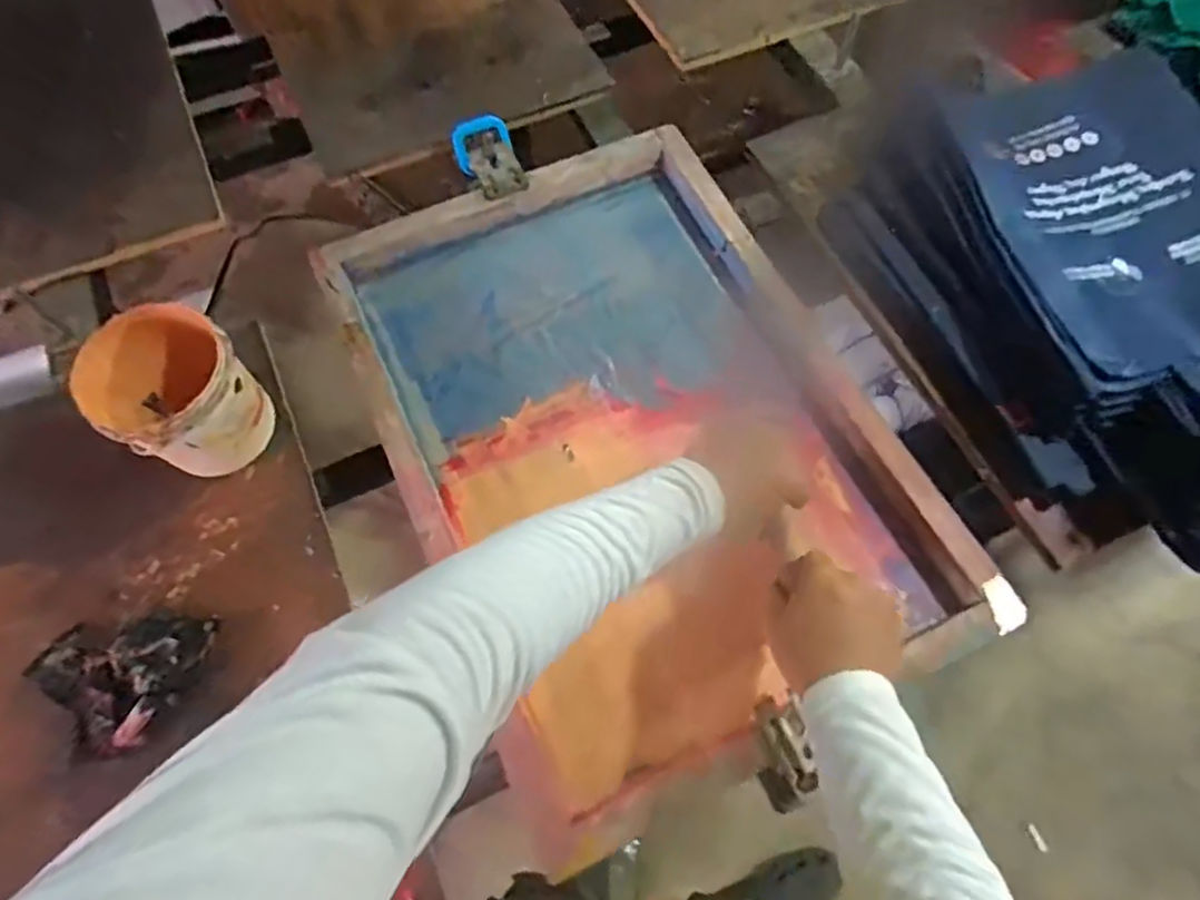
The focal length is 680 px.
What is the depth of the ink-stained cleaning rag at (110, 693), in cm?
57.4
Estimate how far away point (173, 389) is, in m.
0.570
